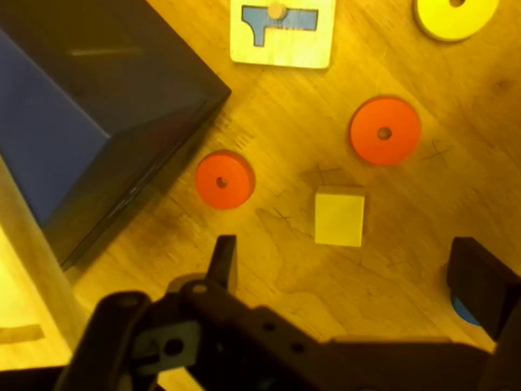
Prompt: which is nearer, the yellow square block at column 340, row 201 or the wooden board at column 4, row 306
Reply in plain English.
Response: I'd say the wooden board.

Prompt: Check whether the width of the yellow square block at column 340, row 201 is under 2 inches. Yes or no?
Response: Yes.

